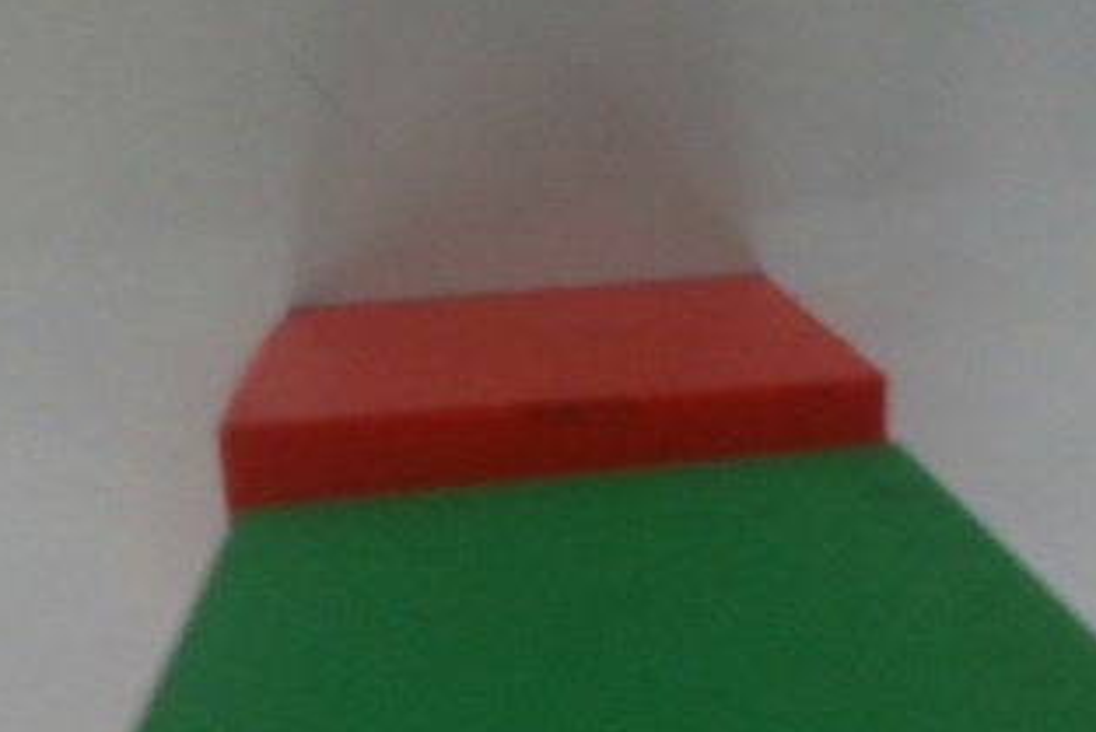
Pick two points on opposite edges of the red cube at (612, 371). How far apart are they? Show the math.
Real size ≈ 5.4 cm
Endpoints: (227, 414), (850, 346)
Size in the image = √((850 − 227)² + (414 − 346)²) = 627 px
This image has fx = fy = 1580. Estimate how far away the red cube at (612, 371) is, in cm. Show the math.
Distance from the camera = focal length × real size ÷ size in the image = 1580 × 5.4 ÷ 627 = 13.6 cm
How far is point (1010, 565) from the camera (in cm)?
10.9
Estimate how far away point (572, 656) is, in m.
0.098
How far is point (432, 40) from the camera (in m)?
0.155
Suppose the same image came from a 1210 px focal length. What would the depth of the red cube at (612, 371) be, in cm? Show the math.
Distance from the camera = focal length × real size ÷ size in the image = 1210 × 5.4 ÷ 627 = 10.4 cm
